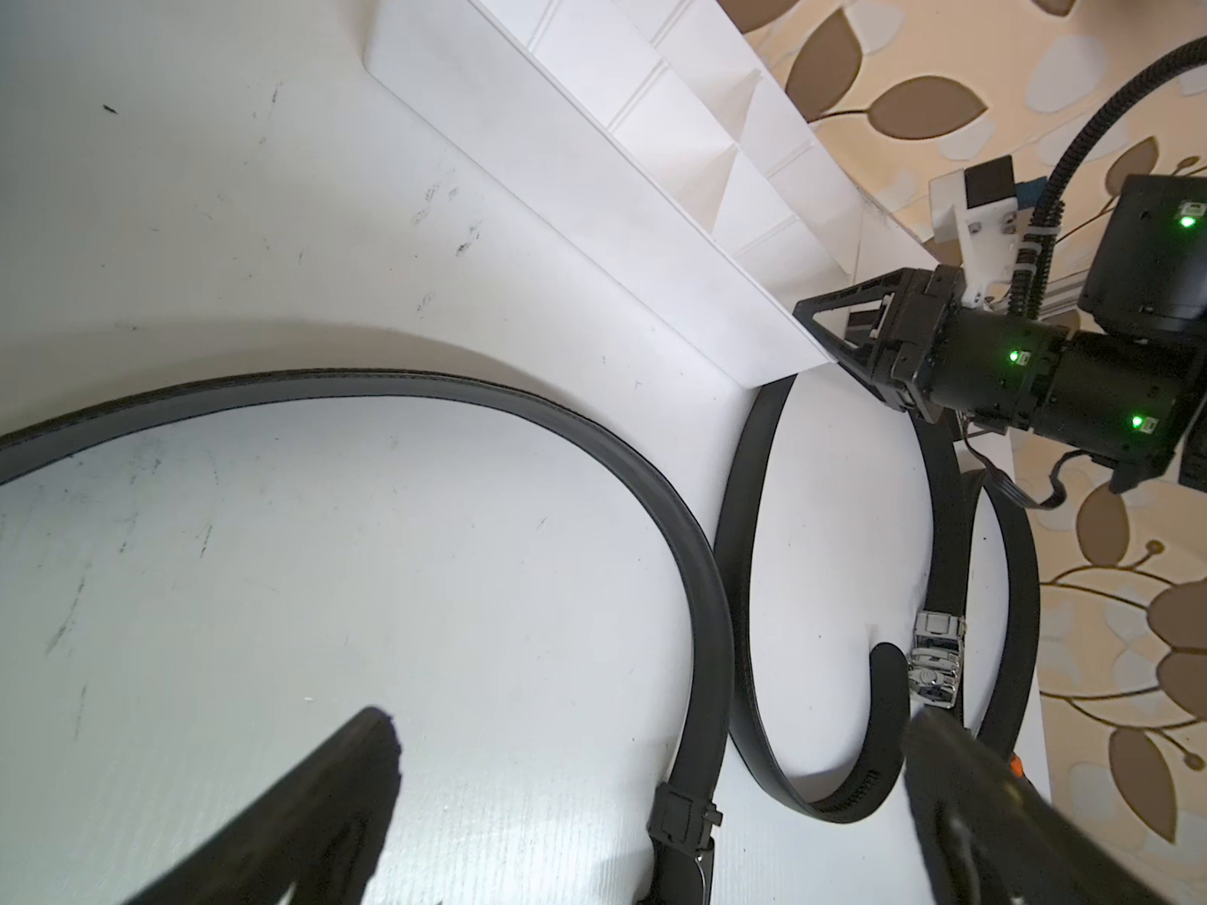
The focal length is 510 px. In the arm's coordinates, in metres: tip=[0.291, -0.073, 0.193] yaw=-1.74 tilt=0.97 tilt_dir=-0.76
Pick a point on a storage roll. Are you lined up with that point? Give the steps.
Storage roll: pixel (596, 209)
Spot straight below the gripper: (401, 658)
Offset right in the picture ≈ 0.063 m
Offset up in the picture ≈ 0.224 m
Picture right, in the arm's axes = (cos(yaw), sin(yaw)) = (cos(-1.74), sin(-1.74)) = (-0.168, -0.986)
Picture up, in the arm's axes = (-sin(yaw), cos(yaw)) = (0.986, -0.168)
Move = offset right * picture right + offset up * picture up = 0.063 * (-0.168, -0.986) + 0.224 * (0.986, -0.168) = (0.210, -0.100) m
Target = tip + move = (0.291, -0.073) + (0.210, -0.100) = (0.501, -0.173) m
Distance to move = sqrt(0.210^2 + (-0.100)^2) = 0.233 m
Lined up (within 0.02 m)? 0.233 >= 0.02, so no
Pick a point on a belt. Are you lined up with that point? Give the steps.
Belt: pixel (747, 480)
Spot straight below the gripper: (401, 658)
Offset right in the picture ≈ 0.210 m
Offset up in the picture ≈ 0.100 m
Picture right, in the arm's axes = (cos(yaw), sin(yaw)) = (cos(-1.74), sin(-1.74)) = (-0.168, -0.986)
Picture up, in the arm's axes = (-sin(yaw), cos(yaw)) = (0.986, -0.168)
Move = offset right * picture right + offset up * picture up = 0.210 * (-0.168, -0.986) + 0.100 * (0.986, -0.168) = (0.063, -0.224) m
Target = tip + move = (0.291, -0.073) + (0.063, -0.224) = (0.354, -0.297) m
Distance to move = sqrt(0.063^2 + (-0.224)^2) = 0.233 m
Lined up (within 0.02 m)? 0.233 >= 0.02, so no
